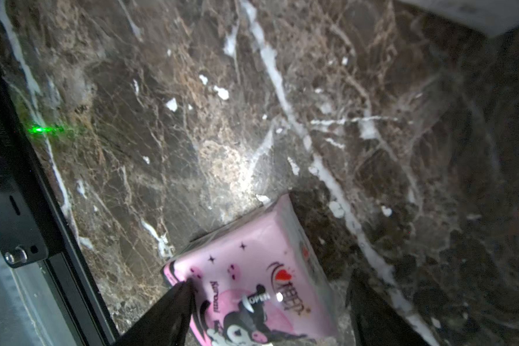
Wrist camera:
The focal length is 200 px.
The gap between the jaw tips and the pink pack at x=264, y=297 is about 0.016 meters.
